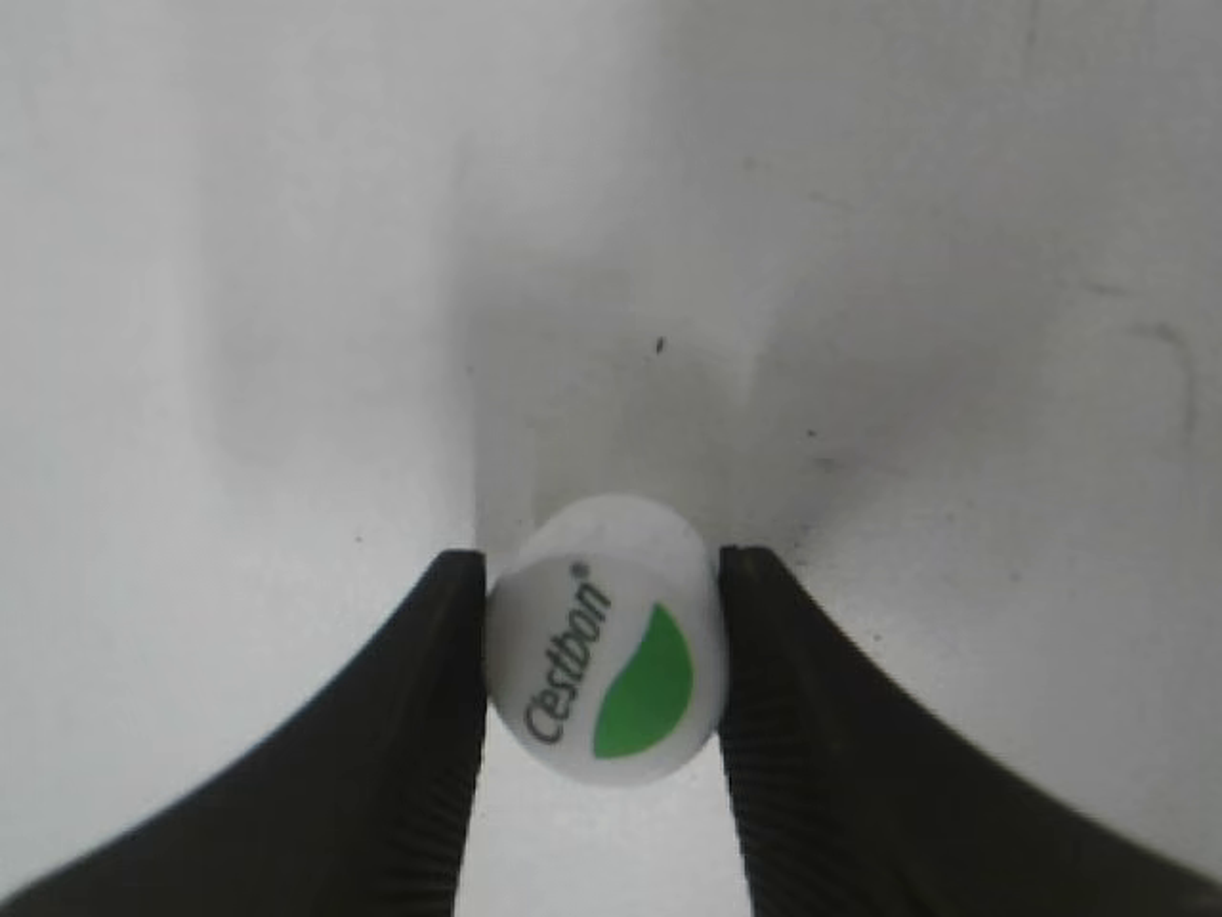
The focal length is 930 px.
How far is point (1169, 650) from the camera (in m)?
0.124
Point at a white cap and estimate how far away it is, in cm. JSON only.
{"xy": [606, 665], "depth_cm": 11.0}
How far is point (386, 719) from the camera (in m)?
0.080
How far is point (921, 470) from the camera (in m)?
0.120
